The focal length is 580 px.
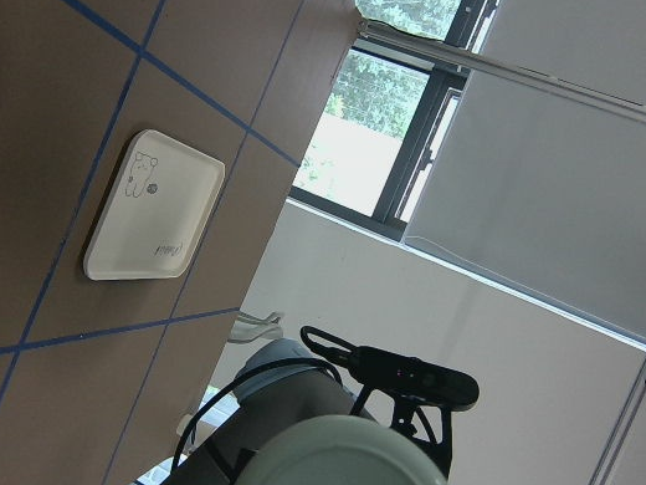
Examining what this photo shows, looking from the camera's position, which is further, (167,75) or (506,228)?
(506,228)

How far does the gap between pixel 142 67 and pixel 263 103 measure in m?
0.401

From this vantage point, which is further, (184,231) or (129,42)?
(184,231)

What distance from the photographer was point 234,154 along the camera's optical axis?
3.504ft

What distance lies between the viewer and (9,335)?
681mm

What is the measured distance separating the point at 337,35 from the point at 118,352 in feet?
2.752

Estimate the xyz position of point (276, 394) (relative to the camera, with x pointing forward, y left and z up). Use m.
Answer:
(0.490, 0.040, -0.129)

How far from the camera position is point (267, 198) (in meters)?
1.329

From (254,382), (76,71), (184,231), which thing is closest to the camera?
(254,382)

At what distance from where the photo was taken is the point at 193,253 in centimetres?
107.8

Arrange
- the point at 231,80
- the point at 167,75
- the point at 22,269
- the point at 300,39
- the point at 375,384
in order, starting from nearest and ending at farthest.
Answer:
the point at 375,384 < the point at 22,269 < the point at 167,75 < the point at 231,80 < the point at 300,39

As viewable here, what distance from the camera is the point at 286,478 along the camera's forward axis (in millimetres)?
173

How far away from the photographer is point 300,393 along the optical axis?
0.490 m

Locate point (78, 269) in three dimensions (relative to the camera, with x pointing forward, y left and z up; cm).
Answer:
(75.8, 32.6, -3.6)

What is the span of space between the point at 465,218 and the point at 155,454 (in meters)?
1.666

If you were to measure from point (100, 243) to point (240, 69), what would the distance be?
0.378 metres

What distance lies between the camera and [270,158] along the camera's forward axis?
4.075 feet

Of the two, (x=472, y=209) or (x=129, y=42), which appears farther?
(x=472, y=209)

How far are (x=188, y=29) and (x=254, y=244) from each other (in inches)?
26.42

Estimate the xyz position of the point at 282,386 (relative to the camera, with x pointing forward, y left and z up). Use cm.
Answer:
(49.4, 3.5, -12.3)

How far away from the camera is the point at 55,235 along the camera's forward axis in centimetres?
68.6

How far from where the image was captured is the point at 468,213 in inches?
99.28

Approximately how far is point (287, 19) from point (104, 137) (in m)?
0.485
